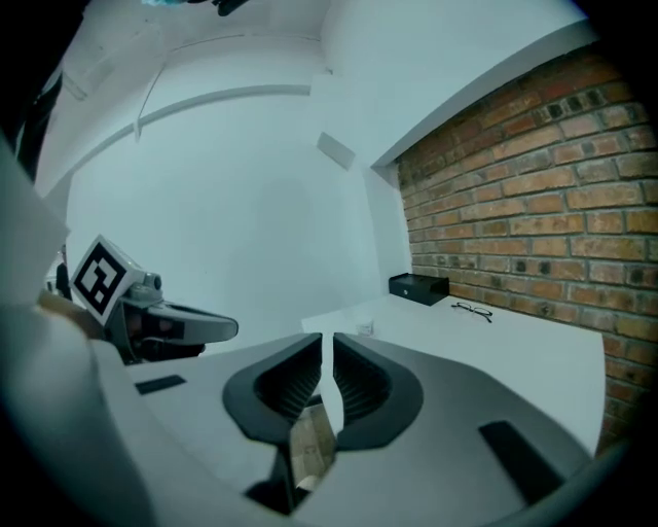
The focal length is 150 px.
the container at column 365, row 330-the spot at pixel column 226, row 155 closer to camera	The container at column 365, row 330
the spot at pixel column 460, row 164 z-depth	0.418 m
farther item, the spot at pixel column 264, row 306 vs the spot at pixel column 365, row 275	The spot at pixel column 365, row 275
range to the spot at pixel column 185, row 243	0.635 m
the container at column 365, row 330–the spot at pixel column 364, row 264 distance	0.508 m
